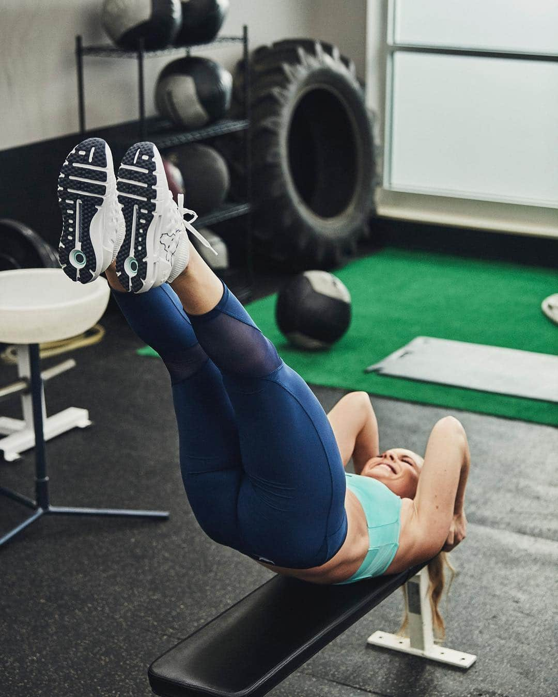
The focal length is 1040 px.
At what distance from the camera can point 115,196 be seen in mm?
1622

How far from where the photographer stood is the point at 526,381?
13.6 feet

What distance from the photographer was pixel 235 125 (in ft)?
16.7

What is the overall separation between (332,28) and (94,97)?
2026 mm

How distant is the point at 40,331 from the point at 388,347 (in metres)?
2.08

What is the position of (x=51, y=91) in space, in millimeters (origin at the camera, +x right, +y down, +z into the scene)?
(-1024, -1159, 4668)

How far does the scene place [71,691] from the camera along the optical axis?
2.39 meters

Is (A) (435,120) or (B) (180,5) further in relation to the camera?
(A) (435,120)

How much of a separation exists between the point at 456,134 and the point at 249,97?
1.38 metres

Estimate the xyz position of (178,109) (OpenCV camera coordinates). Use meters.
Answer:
(-0.46, -1.09, 4.72)

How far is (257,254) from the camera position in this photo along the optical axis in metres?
5.86

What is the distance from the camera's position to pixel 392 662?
2.47 metres

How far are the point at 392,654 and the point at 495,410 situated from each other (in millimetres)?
1600

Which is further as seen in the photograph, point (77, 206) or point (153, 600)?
point (153, 600)

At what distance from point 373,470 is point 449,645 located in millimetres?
525

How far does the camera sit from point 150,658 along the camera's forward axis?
2502 mm

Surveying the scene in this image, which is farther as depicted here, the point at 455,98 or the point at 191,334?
the point at 455,98

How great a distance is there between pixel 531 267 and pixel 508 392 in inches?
78.3

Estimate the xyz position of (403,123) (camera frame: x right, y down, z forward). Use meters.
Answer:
(0.75, -1.36, 6.27)

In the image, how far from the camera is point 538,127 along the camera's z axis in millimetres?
5852

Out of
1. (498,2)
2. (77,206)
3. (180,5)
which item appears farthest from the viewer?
(498,2)

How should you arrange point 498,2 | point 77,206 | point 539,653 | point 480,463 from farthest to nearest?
point 498,2, point 480,463, point 539,653, point 77,206

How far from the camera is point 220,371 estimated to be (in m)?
1.81
